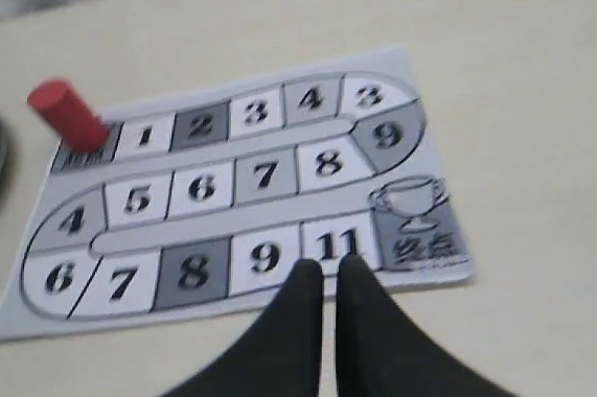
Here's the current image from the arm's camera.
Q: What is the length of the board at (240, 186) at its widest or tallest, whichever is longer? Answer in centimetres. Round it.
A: 29 cm
